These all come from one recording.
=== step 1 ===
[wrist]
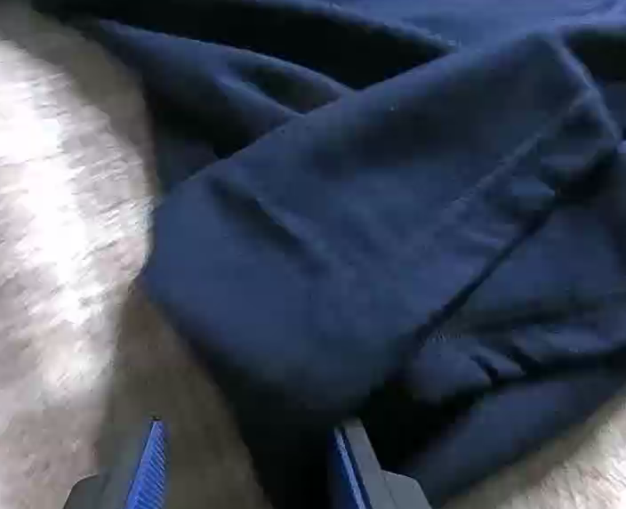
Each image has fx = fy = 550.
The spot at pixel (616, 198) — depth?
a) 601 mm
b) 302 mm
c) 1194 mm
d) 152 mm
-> d)
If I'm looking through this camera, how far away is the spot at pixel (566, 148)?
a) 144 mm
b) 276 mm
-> a)
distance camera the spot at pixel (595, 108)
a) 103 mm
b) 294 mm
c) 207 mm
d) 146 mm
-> d)
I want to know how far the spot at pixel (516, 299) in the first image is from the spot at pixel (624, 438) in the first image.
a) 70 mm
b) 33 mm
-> a)
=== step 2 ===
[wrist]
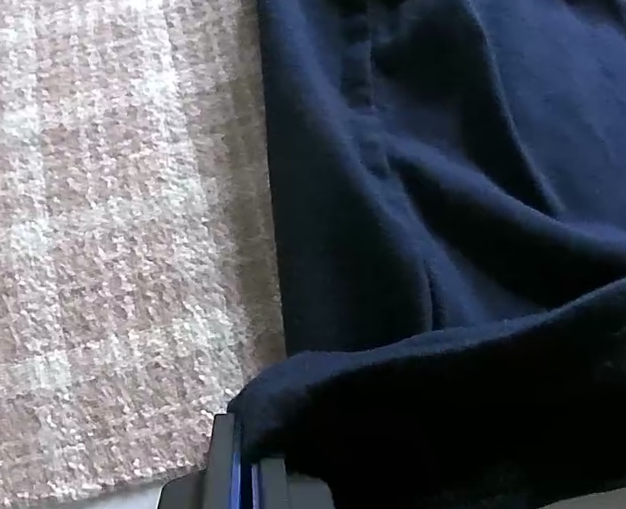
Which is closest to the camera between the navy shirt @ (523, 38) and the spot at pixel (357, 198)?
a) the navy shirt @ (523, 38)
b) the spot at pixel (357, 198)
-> b)
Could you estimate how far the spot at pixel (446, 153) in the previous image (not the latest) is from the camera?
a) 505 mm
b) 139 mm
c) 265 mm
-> b)
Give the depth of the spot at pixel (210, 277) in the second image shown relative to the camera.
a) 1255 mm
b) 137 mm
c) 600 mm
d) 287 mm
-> b)
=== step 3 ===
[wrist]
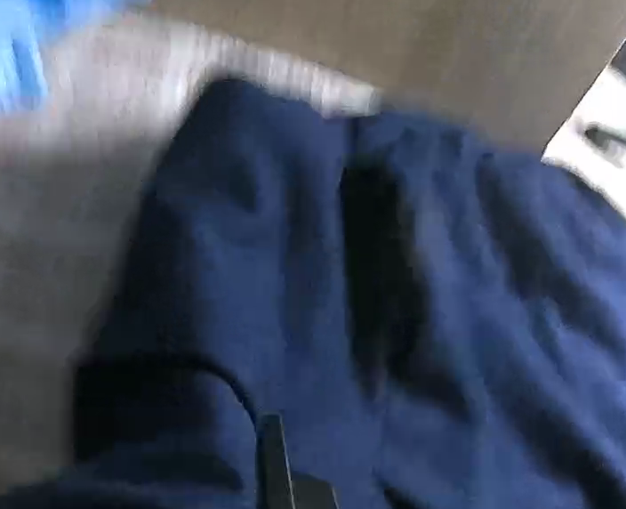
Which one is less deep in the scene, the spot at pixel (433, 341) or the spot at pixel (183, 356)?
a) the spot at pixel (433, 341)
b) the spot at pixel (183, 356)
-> b)
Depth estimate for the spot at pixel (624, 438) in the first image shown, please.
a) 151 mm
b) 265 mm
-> a)
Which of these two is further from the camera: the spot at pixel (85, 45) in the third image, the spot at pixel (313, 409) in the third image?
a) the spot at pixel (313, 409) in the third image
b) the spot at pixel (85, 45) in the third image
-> b)
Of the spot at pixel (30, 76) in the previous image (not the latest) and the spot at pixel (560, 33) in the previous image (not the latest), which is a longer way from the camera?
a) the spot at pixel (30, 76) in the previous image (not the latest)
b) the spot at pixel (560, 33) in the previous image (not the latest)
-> b)
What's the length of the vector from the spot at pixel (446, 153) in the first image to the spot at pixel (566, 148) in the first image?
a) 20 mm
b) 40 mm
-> b)
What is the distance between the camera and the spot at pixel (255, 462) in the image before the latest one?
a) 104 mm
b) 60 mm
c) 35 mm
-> a)
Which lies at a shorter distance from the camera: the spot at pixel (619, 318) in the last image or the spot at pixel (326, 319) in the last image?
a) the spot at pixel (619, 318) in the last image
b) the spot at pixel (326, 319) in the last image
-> b)
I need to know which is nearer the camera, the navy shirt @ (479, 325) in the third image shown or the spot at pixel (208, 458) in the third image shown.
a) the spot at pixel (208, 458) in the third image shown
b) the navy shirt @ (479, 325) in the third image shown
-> a)
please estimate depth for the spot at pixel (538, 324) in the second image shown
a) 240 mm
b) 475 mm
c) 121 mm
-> c)
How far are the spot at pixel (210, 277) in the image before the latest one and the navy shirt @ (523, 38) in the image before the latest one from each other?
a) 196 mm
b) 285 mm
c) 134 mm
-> c)
